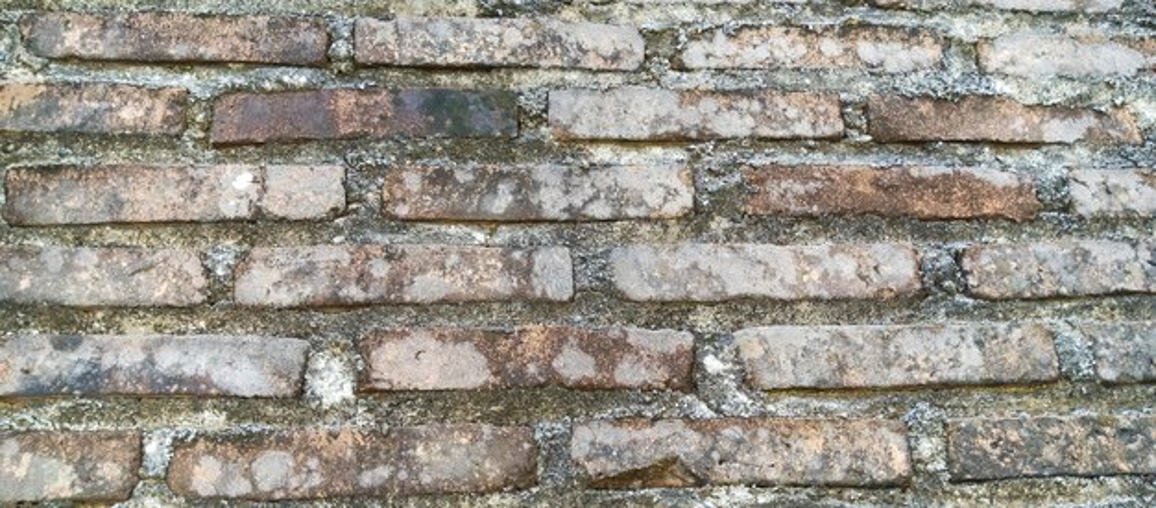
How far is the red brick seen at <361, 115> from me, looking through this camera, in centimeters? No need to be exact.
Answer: About 101 centimeters from the camera.
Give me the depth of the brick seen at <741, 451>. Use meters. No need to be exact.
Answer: Depth: 0.96 meters.
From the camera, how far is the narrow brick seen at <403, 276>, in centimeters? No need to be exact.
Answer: Depth: 97 centimeters.
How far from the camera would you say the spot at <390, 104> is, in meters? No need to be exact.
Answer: Estimated at 1.01 meters.
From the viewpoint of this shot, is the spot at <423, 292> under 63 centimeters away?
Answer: No
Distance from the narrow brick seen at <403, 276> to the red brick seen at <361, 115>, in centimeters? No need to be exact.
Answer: Approximately 12 centimeters.
